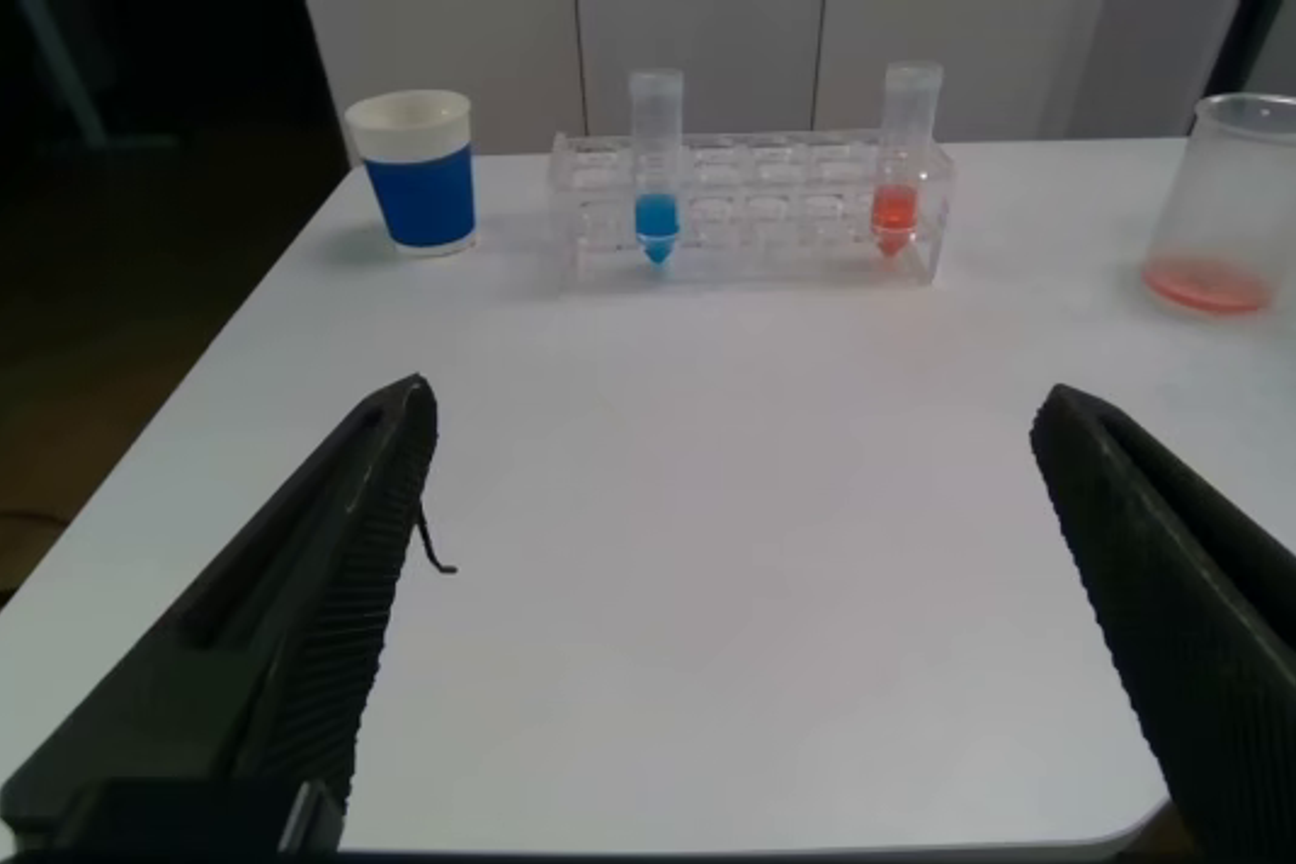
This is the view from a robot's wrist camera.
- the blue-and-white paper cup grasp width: 6.2 cm.
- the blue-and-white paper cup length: 10.6 cm.
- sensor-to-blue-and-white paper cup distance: 47.4 cm.
